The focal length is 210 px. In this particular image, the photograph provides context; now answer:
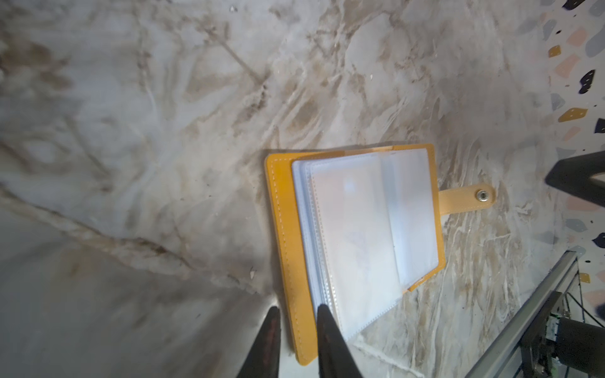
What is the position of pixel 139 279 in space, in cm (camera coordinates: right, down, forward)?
(-6.3, 2.9, 8.4)

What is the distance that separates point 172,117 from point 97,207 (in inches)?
1.70

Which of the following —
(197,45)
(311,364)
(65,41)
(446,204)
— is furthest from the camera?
(446,204)

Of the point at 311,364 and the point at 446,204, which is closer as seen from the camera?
the point at 311,364

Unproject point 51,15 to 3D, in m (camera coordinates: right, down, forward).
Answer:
(-0.087, -0.061, 0.075)

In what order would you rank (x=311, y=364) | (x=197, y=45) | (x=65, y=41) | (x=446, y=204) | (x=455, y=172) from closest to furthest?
(x=65, y=41)
(x=197, y=45)
(x=311, y=364)
(x=446, y=204)
(x=455, y=172)

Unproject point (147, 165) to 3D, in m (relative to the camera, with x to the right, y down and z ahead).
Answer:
(-0.062, -0.013, 0.087)

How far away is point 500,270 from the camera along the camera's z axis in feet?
0.88

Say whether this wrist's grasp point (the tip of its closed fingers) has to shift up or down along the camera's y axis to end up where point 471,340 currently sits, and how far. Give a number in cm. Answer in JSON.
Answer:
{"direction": "down", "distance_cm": 8.6}

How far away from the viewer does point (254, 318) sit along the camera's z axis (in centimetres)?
10.6

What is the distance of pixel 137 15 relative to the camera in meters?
0.09

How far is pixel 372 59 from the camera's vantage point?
0.16 m

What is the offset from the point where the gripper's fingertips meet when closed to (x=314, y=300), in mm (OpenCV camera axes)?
(9, 0, 19)

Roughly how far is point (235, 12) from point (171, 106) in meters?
0.06

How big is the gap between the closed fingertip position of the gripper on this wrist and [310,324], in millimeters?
23

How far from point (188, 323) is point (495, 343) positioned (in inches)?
13.34

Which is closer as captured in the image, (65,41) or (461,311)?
(65,41)

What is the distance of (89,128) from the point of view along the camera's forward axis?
7.9 cm

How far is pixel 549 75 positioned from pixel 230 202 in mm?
705

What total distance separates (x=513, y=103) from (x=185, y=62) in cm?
45.1

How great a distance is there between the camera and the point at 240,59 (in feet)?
0.36

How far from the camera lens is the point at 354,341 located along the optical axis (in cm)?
13.9

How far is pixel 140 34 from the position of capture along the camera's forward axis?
0.09 m

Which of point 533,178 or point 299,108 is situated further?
point 533,178

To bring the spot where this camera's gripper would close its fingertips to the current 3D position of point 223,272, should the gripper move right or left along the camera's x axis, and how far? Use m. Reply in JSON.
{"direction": "left", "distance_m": 0.034}

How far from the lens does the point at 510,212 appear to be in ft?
0.97

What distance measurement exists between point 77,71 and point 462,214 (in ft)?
0.97
